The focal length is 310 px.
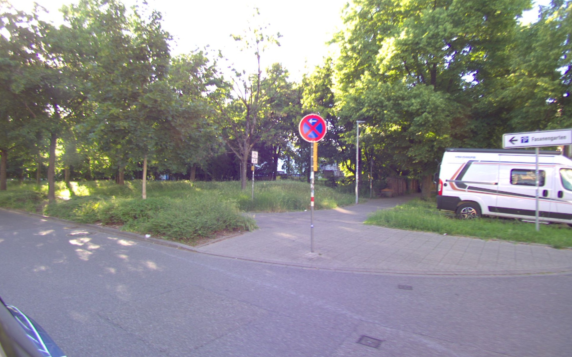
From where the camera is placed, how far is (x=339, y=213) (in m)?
13.8

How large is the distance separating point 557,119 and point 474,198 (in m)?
8.51

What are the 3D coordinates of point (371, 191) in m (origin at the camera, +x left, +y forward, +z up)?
(-7.38, 26.81, -1.13)

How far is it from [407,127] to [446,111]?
214 centimetres

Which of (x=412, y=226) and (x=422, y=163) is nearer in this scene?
(x=412, y=226)

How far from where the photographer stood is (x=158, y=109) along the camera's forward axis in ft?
31.5

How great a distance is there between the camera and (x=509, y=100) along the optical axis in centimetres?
1464

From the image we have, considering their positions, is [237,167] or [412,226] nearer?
[412,226]

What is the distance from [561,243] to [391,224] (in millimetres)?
4071

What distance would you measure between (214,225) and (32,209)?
12.6 metres

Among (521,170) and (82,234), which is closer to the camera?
(82,234)

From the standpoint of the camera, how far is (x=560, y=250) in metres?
7.27

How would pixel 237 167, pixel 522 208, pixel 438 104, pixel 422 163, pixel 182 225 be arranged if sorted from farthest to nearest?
pixel 237 167 > pixel 422 163 > pixel 438 104 > pixel 522 208 > pixel 182 225

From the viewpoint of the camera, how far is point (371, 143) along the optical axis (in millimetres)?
19539

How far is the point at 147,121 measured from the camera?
10.2m

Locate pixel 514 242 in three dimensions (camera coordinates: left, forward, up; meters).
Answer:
(-5.74, 7.90, -1.57)

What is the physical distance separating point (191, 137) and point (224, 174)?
25.5m

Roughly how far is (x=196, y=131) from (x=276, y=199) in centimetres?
491

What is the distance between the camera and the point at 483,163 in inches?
421

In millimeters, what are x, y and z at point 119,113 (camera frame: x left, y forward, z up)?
(5292, 9722, 2003)

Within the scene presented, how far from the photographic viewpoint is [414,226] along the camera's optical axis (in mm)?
9442

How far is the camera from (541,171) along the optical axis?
33.0 feet

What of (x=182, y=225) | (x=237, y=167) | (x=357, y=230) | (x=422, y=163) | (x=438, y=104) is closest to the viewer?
(x=182, y=225)
